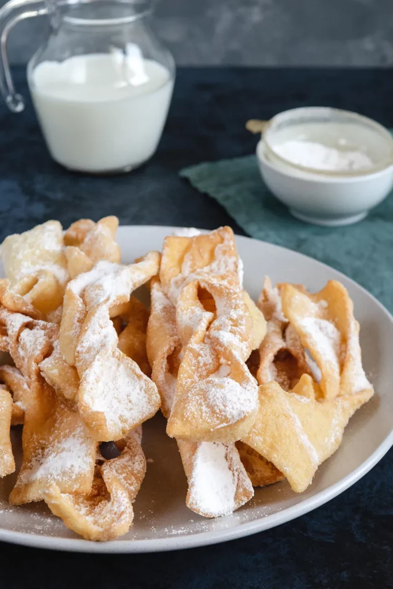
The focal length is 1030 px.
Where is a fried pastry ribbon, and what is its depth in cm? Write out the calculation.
Location: (198, 458)
Opposite edges: (152, 279), (226, 513)
Apparent size = √((226 - 152)² + (513 - 279)²) = 245 px
Physical size ≈ 10.7 cm
Distance = focal length · physical size / apparent size = 1030 · 10.7 / 245 = 45.0 cm
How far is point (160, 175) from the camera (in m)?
0.789
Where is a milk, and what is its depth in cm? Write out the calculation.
Location: (101, 108)
Opposite edges: (35, 108), (167, 110)
Apparent size = √((167 - 35)² + (110 - 108)²) = 132 px
Physical size ≈ 9.3 cm
Distance = focal length · physical size / apparent size = 1030 · 9.3 / 132 = 72.6 cm
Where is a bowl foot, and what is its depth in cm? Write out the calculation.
Location: (328, 220)
Opposite edges: (290, 213), (366, 216)
Apparent size = √((366 - 290)² + (216 - 213)²) = 76 px
Physical size ≈ 5.2 cm
Distance = focal length · physical size / apparent size = 1030 · 5.2 / 76 = 70.5 cm
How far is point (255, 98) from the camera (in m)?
0.947
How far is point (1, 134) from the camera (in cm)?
86.5
